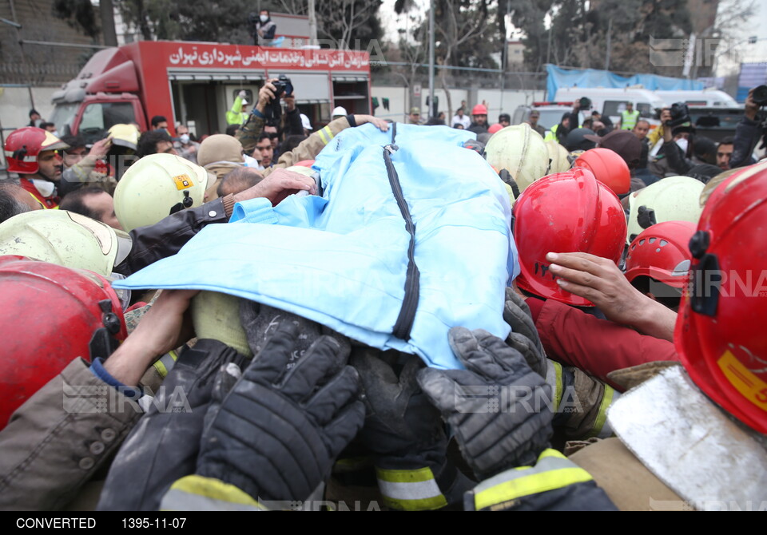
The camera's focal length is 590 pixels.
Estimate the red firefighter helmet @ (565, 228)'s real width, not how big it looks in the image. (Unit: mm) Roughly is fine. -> 250
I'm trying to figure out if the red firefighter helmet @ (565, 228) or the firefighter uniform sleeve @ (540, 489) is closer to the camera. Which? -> firefighter uniform sleeve
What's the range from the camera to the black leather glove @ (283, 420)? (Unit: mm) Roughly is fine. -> 826
